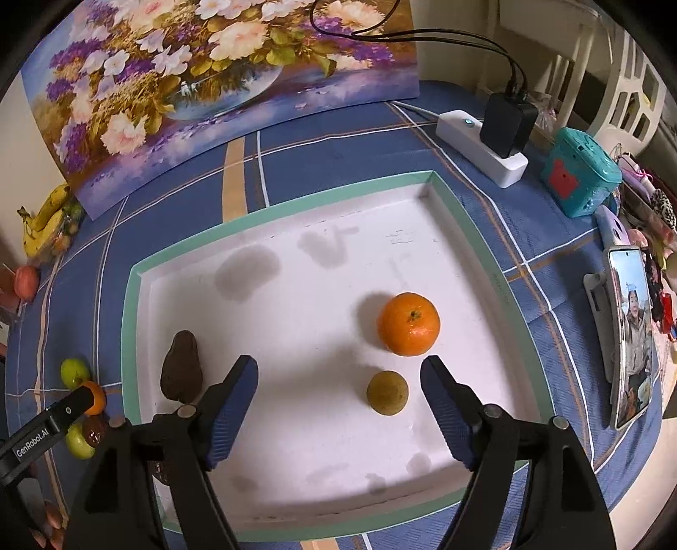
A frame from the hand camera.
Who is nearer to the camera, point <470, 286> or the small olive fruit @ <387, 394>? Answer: The small olive fruit @ <387, 394>.
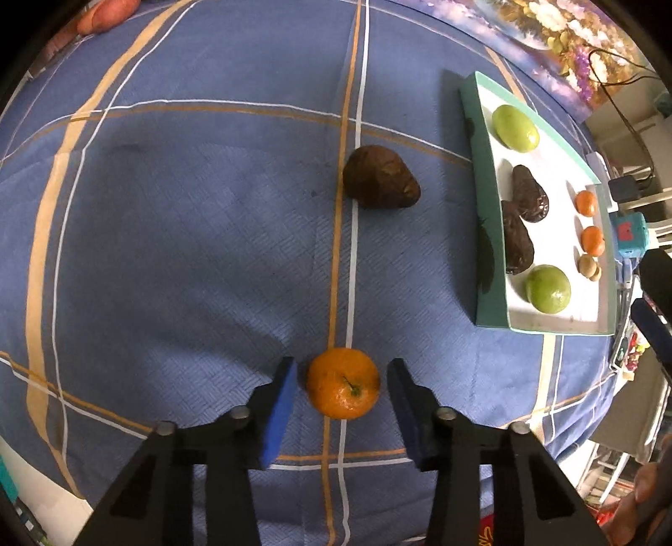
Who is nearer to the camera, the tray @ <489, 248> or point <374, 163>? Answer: Point <374, 163>.
